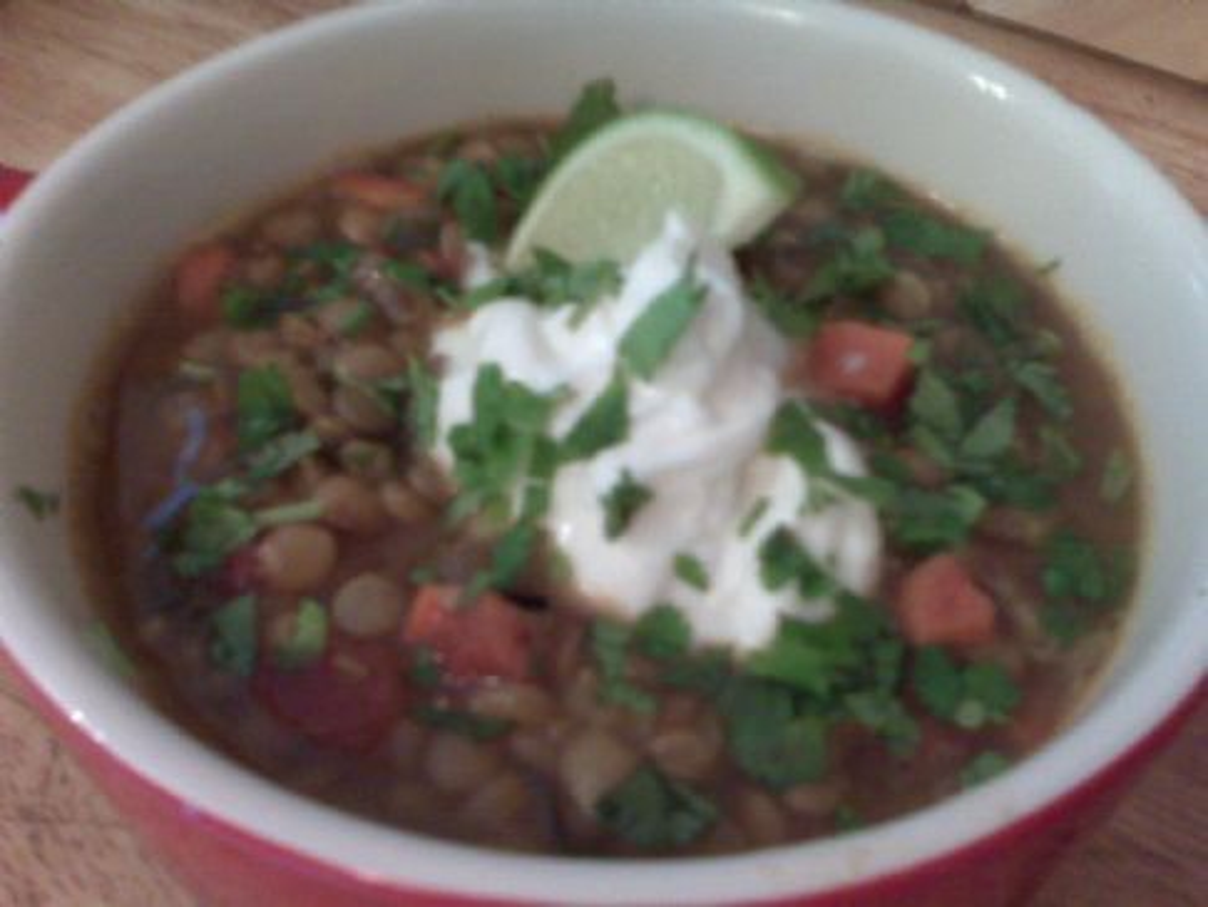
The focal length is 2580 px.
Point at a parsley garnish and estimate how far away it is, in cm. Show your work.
Position in the image: (654, 811)
Opposite edges: (597, 803), (717, 816)
Span in pixels = √((717 - 597)² + (816 - 803)²) = 121 px
Real span ≈ 1.3 cm
Distance = focal length × real span / span in pixels = 2580 × 1.3 / 121 = 27.7 cm
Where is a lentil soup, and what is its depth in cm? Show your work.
Position in the image: (490, 622)
Opposite edges: (80, 488), (1132, 555)
Span in pixels = √((1132 - 80)² + (555 - 488)²) = 1054 px
Real span ≈ 12.7 cm
Distance = focal length × real span / span in pixels = 2580 × 12.7 / 1054 = 31.1 cm
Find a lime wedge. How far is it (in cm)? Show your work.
Position in the image: (652, 187)
Opposite edges: (520, 219), (786, 167)
Span in pixels = √((786 - 520)² + (219 - 167)²) = 271 px
Real span ≈ 3.5 cm
Distance = focal length × real span / span in pixels = 2580 × 3.5 / 271 = 33.3 cm
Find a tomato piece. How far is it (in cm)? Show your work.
Position in the image: (336, 694)
Opposite edges: (259, 699), (401, 689)
Span in pixels = √((401 - 259)² + (699 - 689)²) = 142 px
Real span ≈ 1.6 cm
Distance = focal length × real span / span in pixels = 2580 × 1.6 / 142 = 29.1 cm
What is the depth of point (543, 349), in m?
0.317
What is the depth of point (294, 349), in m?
0.336
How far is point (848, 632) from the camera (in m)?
0.297
